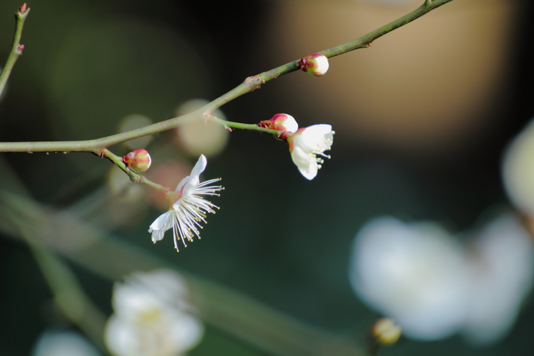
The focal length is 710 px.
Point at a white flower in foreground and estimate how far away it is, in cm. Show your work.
Pixel: (186, 206)
Opposite edges: (155, 242), (207, 161)
Span in pixels = sqrt((207 - 155)^2 + (242 - 161)^2) = 96 px
Real span ≈ 2.6 cm
Depth = focal length * real span / span in pixels = 710 * 2.6 / 96 = 19.2 cm
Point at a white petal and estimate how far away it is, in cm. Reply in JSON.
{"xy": [315, 138], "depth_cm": 16.1}
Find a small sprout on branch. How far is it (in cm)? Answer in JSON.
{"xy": [280, 123], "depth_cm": 16.0}
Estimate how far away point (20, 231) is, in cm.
22.6
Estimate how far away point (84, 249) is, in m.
0.243
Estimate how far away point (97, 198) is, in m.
0.244
